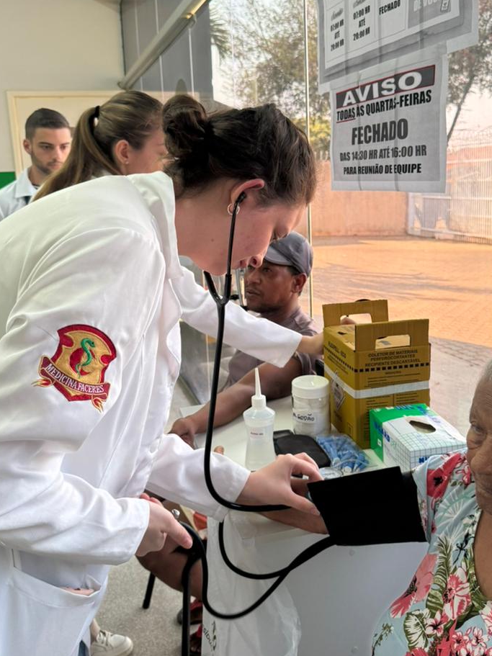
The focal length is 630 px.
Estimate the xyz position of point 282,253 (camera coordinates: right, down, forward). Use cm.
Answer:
(11, -22, 183)

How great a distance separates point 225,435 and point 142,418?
25.7 inches

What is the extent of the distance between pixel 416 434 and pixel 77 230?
0.71m

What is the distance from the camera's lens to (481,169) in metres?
1.13

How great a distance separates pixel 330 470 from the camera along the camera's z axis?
4.05ft

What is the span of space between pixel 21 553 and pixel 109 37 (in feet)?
19.4

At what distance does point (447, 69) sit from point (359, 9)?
367mm

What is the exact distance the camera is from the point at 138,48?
4929 millimetres

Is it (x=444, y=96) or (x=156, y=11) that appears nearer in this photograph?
(x=444, y=96)

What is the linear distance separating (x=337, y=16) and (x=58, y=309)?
117cm

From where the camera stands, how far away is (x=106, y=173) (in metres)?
1.95

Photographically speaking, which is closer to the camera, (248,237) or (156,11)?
(248,237)

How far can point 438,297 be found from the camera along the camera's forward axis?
1.38 meters

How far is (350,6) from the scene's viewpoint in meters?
1.43

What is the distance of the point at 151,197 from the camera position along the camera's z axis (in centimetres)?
94

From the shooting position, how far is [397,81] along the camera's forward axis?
1.29 m

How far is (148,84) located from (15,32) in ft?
6.09

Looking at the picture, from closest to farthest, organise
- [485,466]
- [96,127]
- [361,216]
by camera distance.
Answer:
[485,466] < [361,216] < [96,127]

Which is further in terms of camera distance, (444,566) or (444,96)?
(444,96)

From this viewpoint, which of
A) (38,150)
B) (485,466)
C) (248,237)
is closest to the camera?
(485,466)

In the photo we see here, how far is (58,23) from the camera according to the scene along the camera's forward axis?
18.7ft

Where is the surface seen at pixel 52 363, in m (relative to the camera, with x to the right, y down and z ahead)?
(-0.22, 0.04, 0.72)

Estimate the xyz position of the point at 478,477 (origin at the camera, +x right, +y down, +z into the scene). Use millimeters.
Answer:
(303, 194, 815)
